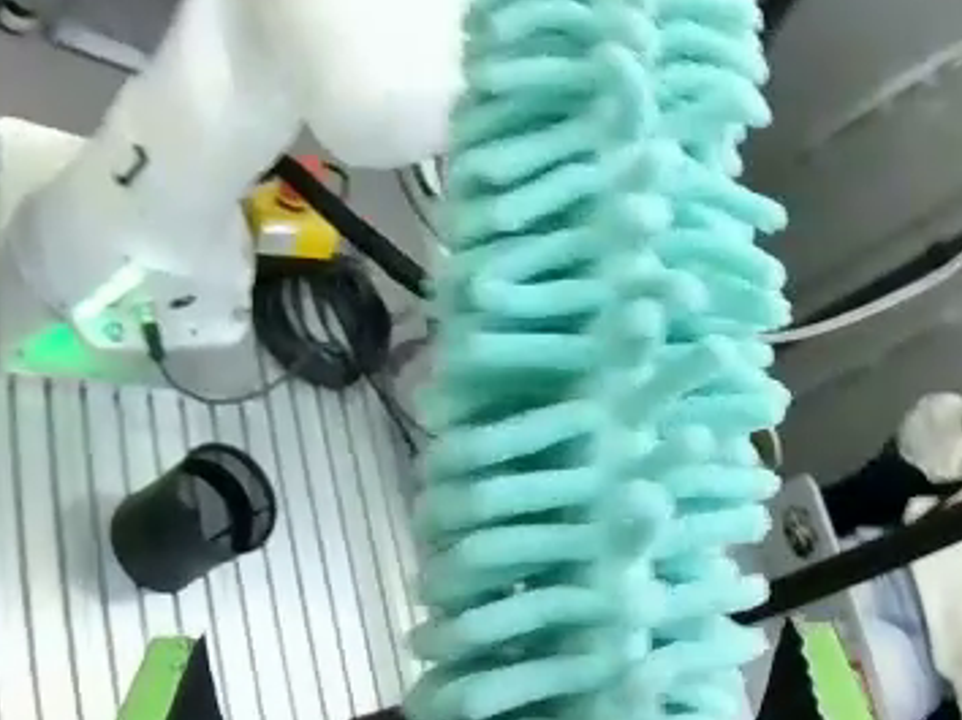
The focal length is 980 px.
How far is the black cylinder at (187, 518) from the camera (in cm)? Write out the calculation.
Real size ≈ 10.2 cm
Edges: (117, 557), (264, 476)
Size in pixels = √((264 − 117)² + (557 − 476)²) = 168 px
Depth = focal length × real size ÷ size in pixels = 980 × 10.2 ÷ 168 = 59.5 cm
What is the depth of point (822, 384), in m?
2.239
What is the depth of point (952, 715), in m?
1.308
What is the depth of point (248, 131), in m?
0.513
